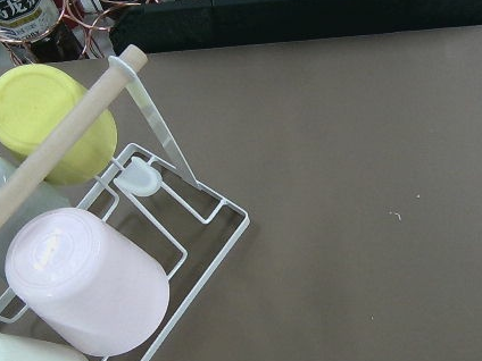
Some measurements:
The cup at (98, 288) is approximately 6.2 centimetres in width.
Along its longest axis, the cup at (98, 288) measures 10.0 centimetres.
